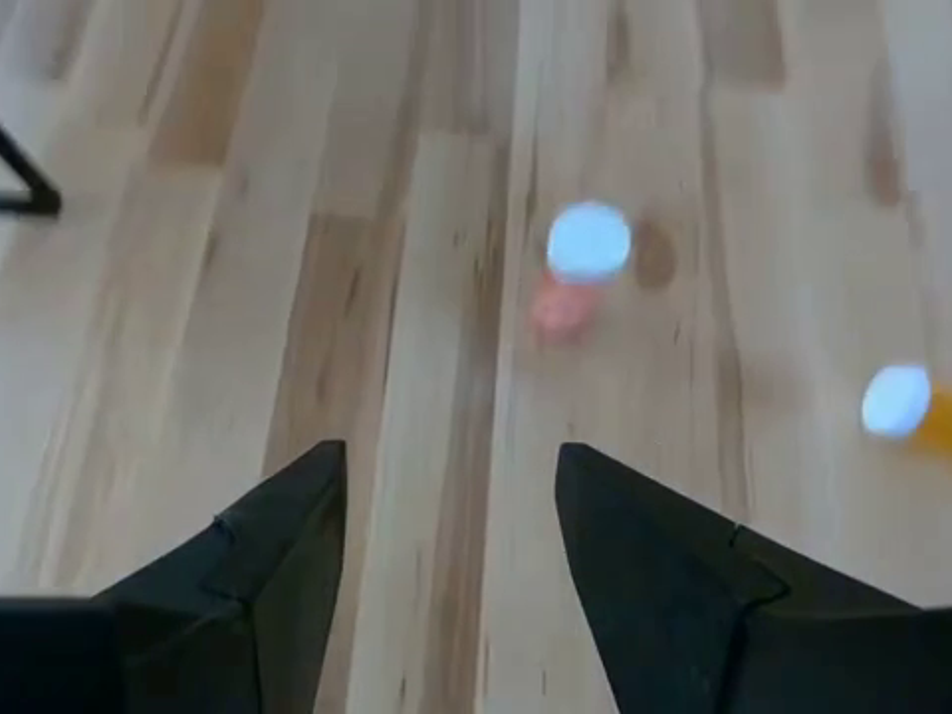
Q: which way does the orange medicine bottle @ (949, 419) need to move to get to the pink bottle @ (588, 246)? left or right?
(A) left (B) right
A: (A) left
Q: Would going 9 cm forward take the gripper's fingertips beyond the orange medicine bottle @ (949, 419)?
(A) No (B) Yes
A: (A) No
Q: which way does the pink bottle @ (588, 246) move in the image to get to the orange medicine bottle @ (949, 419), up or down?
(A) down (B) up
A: (A) down
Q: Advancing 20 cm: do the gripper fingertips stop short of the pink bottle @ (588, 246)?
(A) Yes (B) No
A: (B) No
